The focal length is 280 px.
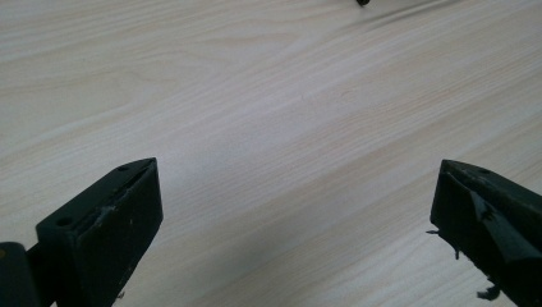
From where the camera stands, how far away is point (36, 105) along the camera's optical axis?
0.561 ft

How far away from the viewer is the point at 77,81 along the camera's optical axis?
0.180 metres

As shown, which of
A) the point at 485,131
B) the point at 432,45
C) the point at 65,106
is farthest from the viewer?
the point at 432,45

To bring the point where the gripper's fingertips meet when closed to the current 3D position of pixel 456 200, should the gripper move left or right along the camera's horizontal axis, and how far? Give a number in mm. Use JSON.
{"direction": "right", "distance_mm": 44}

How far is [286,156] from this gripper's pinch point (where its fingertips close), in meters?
0.060

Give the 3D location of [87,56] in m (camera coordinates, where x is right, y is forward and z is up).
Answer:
(-0.125, 0.187, 0.066)

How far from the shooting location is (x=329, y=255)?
0.503 ft

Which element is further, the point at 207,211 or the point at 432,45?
the point at 432,45

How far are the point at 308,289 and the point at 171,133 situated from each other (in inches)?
4.72

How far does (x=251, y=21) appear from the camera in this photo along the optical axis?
21.1 centimetres

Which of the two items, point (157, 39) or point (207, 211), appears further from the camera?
point (157, 39)

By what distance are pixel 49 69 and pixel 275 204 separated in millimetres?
172

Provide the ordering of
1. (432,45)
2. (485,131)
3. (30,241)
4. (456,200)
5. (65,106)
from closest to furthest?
(456,200) → (30,241) → (65,106) → (485,131) → (432,45)

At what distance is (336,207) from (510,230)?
0.103 m

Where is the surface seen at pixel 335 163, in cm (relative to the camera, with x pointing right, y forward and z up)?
(4.0, 17.4, -0.6)

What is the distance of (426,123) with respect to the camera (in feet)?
0.627

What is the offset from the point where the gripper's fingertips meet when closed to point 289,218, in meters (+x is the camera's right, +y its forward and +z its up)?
(0.001, 0.045, -0.029)

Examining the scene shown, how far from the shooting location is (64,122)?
0.552ft

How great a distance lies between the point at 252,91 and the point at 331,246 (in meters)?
0.110

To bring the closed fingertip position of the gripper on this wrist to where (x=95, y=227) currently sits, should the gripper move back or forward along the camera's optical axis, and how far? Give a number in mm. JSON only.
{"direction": "back", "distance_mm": 54}

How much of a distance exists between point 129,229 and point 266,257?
0.302 ft

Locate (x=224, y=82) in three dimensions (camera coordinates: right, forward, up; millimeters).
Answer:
(-32, 189, 48)

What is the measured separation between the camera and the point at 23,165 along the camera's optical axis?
0.514ft

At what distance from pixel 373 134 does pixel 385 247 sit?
0.233ft

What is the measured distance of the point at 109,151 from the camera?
6.47 inches

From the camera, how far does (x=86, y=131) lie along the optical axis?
0.550ft
